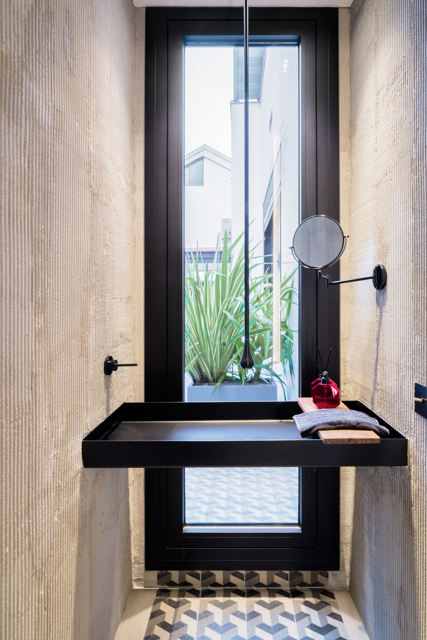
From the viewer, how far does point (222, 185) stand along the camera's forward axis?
6.33 ft

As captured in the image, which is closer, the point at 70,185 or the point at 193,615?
the point at 70,185

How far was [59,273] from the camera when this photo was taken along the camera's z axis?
3.66 feet

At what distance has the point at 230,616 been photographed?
1.72 metres

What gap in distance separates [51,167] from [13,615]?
3.16 ft

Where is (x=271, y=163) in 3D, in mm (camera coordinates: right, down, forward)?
(260, -690, 1921)

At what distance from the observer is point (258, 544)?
1884mm

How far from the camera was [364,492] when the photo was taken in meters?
1.69

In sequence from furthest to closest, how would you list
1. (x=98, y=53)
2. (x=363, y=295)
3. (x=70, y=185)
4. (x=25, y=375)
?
(x=363, y=295) > (x=98, y=53) > (x=70, y=185) > (x=25, y=375)

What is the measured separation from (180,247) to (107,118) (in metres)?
0.59

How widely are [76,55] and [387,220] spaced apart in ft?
3.43

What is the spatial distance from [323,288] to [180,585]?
1.43 metres

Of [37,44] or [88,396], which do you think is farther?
[88,396]

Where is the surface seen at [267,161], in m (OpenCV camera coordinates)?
(0.24, -0.70, 1.92)

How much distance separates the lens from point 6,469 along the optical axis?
2.84 feet

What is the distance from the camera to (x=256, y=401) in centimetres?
174

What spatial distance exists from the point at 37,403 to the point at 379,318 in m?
1.09

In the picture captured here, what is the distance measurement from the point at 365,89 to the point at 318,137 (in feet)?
0.94

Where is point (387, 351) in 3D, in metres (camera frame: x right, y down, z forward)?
(0.57, 0.10, 1.40)

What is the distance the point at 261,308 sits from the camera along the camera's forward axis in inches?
75.4

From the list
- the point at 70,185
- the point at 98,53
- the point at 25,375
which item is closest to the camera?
the point at 25,375

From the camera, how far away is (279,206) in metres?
1.94

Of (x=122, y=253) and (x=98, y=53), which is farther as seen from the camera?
(x=122, y=253)
